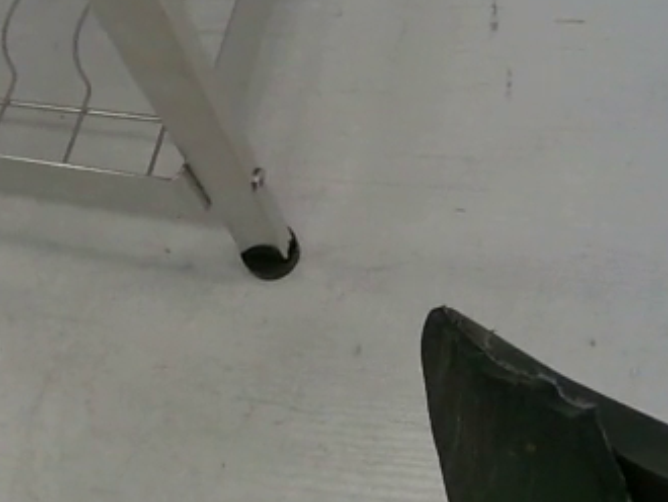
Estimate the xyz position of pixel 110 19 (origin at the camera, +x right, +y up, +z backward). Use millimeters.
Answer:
(-54, 56, -186)

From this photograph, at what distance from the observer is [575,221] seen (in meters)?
0.31

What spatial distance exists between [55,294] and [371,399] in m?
0.14

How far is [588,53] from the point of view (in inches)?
13.28

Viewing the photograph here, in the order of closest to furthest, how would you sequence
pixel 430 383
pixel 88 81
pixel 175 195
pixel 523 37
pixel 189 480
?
pixel 430 383, pixel 175 195, pixel 189 480, pixel 523 37, pixel 88 81

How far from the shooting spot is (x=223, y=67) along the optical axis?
0.27 meters

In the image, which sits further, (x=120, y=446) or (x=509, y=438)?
(x=120, y=446)

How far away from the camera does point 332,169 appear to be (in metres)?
0.33

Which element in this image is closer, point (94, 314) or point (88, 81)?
point (94, 314)

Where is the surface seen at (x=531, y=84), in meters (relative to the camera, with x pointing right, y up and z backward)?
(0.080, 0.069, -0.336)

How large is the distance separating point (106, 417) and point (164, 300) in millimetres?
52

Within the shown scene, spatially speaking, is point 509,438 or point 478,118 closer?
point 509,438

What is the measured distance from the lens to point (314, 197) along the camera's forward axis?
0.33 m

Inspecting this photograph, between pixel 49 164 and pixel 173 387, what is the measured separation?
3.92 inches

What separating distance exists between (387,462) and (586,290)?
94mm

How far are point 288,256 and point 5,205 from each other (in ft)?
0.46

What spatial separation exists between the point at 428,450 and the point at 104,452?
0.12 meters

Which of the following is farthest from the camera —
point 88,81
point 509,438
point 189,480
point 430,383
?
point 88,81

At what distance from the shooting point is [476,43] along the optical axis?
348mm

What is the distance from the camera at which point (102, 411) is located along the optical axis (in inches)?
12.05

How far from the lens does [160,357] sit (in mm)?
312

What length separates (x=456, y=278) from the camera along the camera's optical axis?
307 millimetres

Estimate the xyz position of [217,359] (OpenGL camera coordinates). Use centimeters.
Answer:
(-4.6, -4.2, -30.8)
